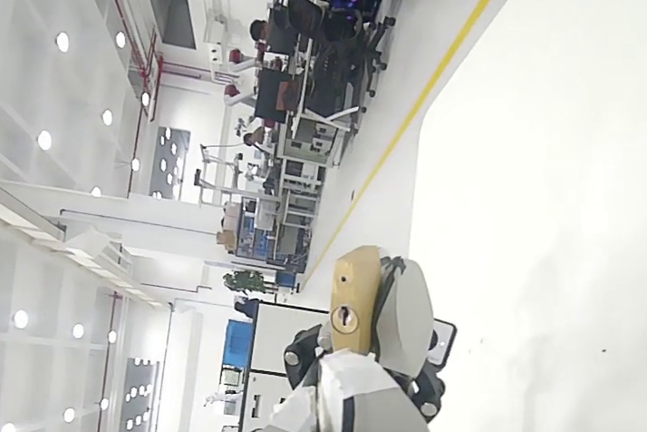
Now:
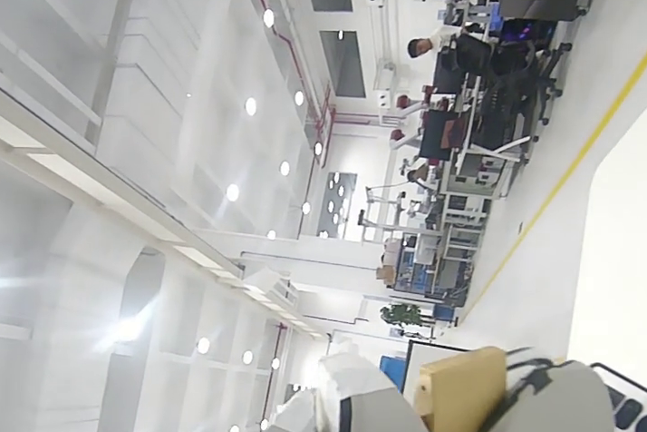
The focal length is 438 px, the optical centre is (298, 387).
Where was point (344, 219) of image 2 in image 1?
[179, 179]
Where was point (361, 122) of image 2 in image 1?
[192, 75]
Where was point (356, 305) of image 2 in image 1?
[197, 272]
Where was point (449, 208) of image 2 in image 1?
[286, 173]
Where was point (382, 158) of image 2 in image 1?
[217, 116]
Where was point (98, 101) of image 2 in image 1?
out of view
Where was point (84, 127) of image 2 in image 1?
out of view
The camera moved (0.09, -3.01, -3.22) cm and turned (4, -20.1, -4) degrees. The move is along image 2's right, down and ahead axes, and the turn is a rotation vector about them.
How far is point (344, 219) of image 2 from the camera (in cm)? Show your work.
Same point in image 1: (179, 179)
Lens distortion: small
Corrected for the turn = (179, 179) rotated by (-4, 20.1, 4) degrees = (350, 218)
Shift in x = 350 - 344 = 6 px, too small to triangulate
Depth ≈ 668.0 cm
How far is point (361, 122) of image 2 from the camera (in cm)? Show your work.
Same point in image 1: (192, 75)
Lens distortion: too large to triangulate
Depth ≈ 683.7 cm
